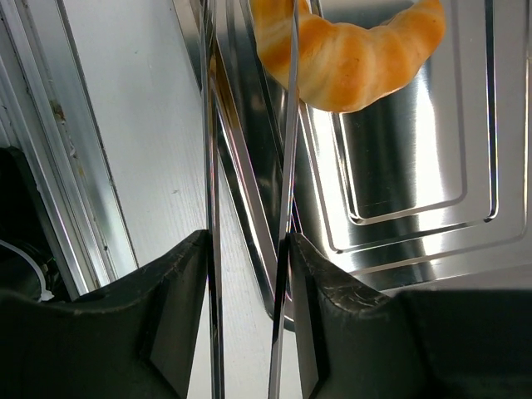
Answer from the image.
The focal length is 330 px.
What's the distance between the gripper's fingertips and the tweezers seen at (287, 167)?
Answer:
Around 10.5 cm to the tweezers seen at (287, 167).
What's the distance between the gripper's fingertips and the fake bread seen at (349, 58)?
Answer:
Around 11.6 cm to the fake bread seen at (349, 58).
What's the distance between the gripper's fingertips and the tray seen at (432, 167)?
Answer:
Around 16.8 cm to the tray seen at (432, 167).
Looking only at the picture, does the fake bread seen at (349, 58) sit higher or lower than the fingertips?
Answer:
The fake bread seen at (349, 58) is higher in the picture.
